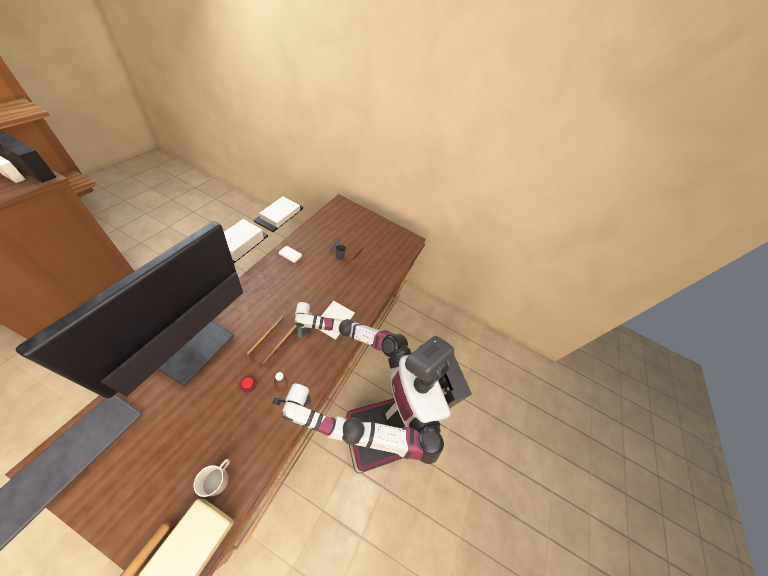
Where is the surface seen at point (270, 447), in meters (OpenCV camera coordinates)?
(-0.516, 0.725, 1.307)

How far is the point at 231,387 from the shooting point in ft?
4.654

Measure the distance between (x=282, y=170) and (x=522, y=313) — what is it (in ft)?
9.017

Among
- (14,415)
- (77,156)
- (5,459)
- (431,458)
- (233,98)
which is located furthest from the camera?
(77,156)

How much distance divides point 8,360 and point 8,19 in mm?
2602

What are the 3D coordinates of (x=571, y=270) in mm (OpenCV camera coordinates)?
(1442, -135, 2214)

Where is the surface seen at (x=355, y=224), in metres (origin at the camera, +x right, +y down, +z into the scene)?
(-0.227, -0.505, 2.290)

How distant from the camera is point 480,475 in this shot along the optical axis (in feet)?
7.191

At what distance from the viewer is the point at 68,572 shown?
1.517 m

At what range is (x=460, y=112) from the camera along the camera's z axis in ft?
6.055

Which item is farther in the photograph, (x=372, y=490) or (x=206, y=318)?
(x=372, y=490)

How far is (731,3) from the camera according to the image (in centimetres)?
115.3

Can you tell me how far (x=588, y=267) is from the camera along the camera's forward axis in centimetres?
213.7

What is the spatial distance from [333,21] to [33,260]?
2.507 meters

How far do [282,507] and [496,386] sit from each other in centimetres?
193.8

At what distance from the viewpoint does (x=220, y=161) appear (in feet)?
10.718

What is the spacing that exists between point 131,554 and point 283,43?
9.545 feet

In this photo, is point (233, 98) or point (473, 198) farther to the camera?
point (233, 98)

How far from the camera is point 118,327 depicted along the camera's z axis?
983 millimetres

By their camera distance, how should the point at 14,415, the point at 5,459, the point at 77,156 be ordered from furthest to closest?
the point at 77,156 → the point at 14,415 → the point at 5,459

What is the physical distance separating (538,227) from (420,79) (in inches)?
50.80

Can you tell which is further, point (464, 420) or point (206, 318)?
point (464, 420)

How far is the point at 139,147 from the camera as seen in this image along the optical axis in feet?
11.318
